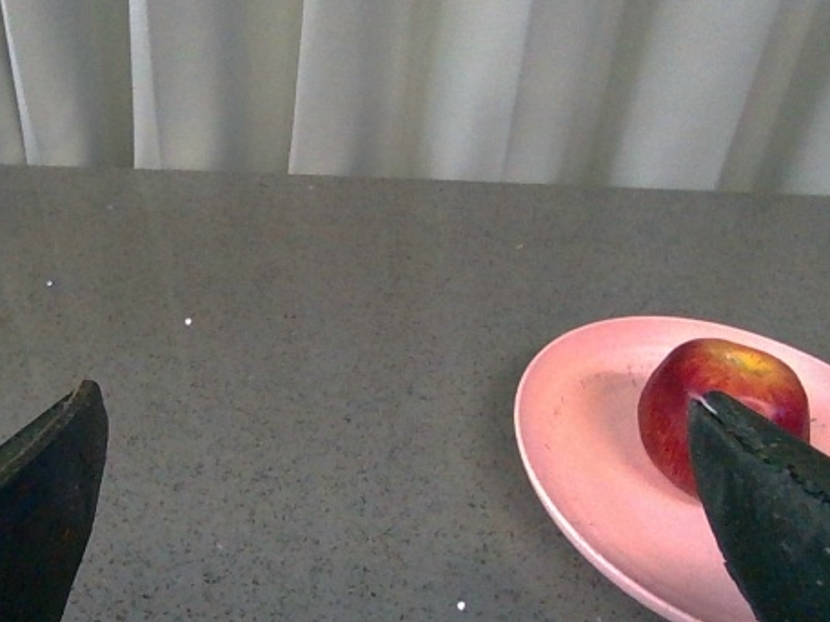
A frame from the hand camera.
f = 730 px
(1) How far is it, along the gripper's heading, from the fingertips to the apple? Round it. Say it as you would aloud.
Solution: twenty-one centimetres
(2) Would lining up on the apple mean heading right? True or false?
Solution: true
